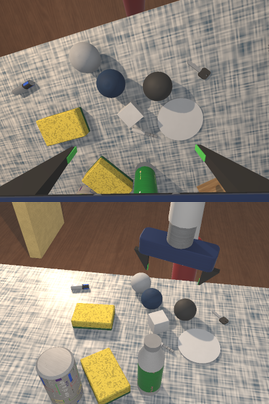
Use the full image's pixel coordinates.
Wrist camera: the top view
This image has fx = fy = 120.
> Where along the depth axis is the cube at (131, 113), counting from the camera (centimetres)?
Somewhere near 23.2 cm.
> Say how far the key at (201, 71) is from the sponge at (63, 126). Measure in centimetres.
The distance is about 31.7 cm.
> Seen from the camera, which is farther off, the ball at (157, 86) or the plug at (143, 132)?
The plug is deeper.
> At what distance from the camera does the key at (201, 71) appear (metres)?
Its depth is about 0.242 m.
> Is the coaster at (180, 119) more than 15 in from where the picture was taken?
No.
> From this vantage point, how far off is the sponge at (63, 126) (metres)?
It's 0.259 m away.
